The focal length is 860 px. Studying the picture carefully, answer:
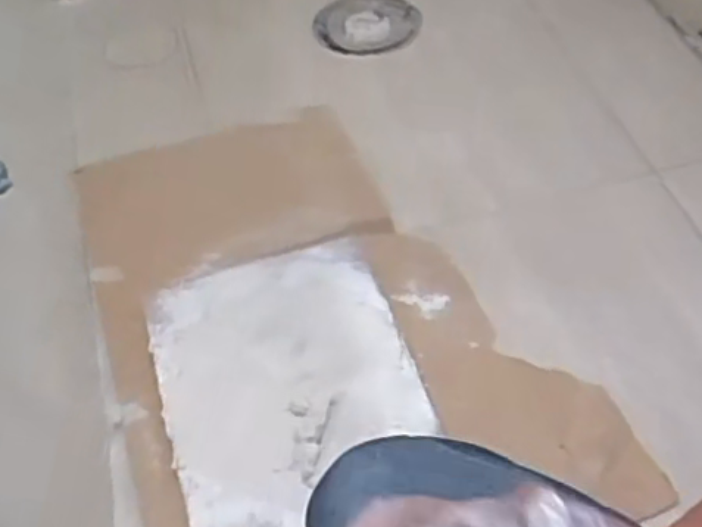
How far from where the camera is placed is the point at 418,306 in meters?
1.065

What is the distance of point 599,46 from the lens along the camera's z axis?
1.338m

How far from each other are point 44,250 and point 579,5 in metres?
0.887

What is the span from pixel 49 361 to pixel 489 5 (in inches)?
35.00

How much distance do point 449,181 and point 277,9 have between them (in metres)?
0.496

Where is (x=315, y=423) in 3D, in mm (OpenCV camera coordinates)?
(-38, 175, 941)

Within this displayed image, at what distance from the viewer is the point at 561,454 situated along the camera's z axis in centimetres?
91.2

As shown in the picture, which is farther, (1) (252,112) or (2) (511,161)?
(1) (252,112)

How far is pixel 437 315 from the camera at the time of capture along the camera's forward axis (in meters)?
1.052

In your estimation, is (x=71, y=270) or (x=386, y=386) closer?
(x=386, y=386)

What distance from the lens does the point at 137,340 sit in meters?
1.072

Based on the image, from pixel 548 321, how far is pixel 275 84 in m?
0.666

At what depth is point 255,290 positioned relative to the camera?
1086 mm

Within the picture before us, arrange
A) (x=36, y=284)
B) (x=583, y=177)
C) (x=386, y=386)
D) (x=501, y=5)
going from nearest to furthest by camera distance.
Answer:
(x=386, y=386), (x=36, y=284), (x=583, y=177), (x=501, y=5)

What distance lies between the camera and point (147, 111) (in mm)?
1427

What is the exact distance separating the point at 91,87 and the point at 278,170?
15.58 inches

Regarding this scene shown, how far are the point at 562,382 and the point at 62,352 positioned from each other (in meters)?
0.579

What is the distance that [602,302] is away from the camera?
107.8cm

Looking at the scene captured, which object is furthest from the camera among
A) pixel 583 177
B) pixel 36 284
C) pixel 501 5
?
pixel 501 5

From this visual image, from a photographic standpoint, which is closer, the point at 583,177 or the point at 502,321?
the point at 502,321

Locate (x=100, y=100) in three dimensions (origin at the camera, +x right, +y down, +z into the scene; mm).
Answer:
(-406, -264, 1455)

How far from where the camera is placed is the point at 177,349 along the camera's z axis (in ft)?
3.428

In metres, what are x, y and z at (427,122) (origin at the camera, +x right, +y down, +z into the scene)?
(0.118, -0.216, 1.331)
